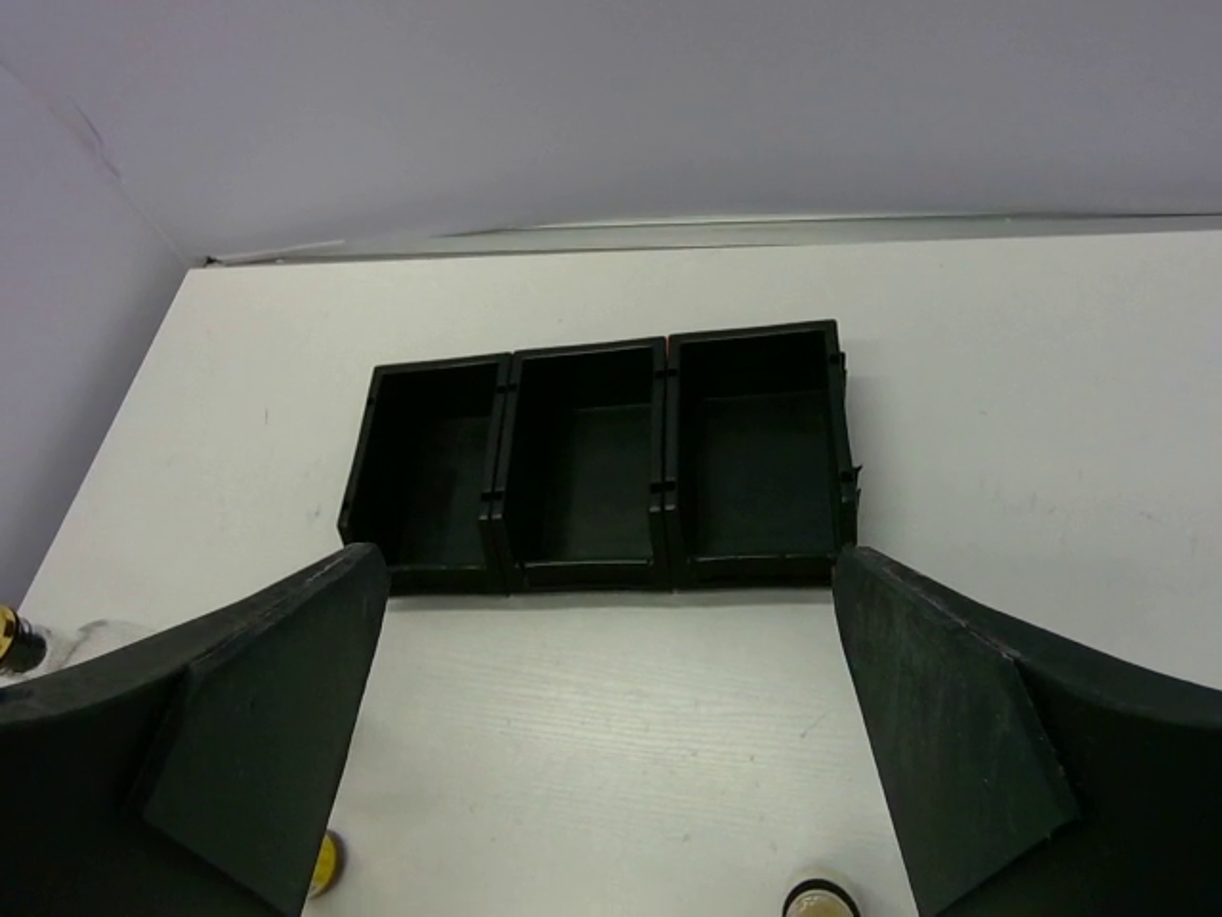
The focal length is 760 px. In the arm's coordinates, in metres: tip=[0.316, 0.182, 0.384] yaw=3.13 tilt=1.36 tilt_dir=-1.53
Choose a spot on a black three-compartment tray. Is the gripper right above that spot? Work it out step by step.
Black three-compartment tray: pixel (659, 459)
Going straight down, the gripper lands at: (761, 771)
Offset right in the image: about -0.043 m
Offset up in the image: about 0.190 m
Image right, in the arm's axes = (cos(yaw), sin(yaw)) = (cos(3.13), sin(3.13)) = (-1.000, 0.012)
Image up, in the arm's axes = (-sin(yaw), cos(yaw)) = (-0.012, -1.000)
Move = offset right * image right + offset up * image up = -0.043 * (-1.000, 0.012) + 0.190 * (-0.012, -1.000) = (0.041, -0.191) m
Goal = tip + move = (0.316, 0.182) + (0.041, -0.191) = (0.357, -0.009) m
Distance to move = sqrt(0.041^2 + (-0.191)^2) = 0.195 m
Lined up (within 0.02 m)? 0.195 >= 0.02, so no
